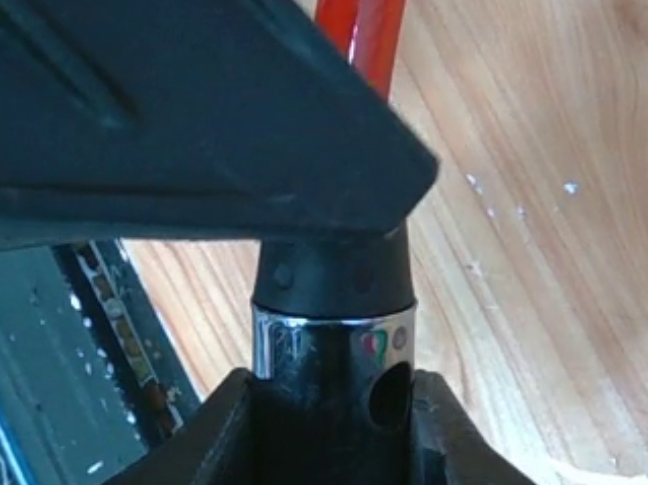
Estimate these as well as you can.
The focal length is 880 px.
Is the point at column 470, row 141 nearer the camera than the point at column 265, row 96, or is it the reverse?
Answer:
point at column 265, row 96
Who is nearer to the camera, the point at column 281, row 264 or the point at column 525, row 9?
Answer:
point at column 281, row 264
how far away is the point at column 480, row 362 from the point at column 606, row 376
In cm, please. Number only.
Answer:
3
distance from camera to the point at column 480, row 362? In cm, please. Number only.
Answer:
23
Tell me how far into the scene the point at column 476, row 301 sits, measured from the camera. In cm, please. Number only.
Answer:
23
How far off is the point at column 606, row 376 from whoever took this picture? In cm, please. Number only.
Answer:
21
